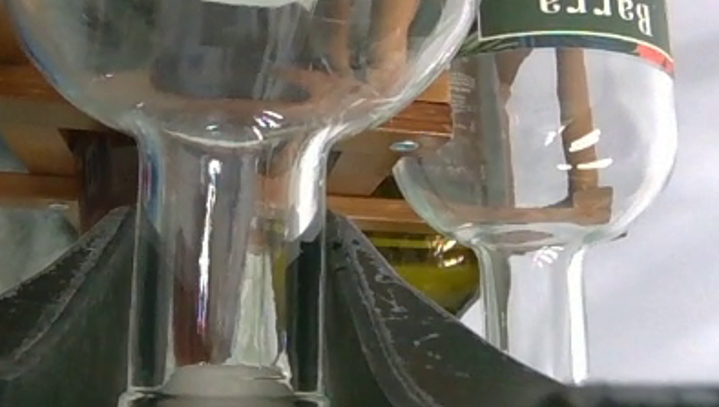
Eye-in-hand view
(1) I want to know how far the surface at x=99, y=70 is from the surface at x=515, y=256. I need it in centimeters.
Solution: 16.5 cm
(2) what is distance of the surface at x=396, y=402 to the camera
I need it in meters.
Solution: 0.067 m
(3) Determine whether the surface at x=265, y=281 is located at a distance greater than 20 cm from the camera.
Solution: Nope
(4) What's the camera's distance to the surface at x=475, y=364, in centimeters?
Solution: 8.2 cm
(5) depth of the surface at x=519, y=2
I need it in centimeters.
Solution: 23.4 cm
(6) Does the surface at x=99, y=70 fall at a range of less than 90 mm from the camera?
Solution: Nope
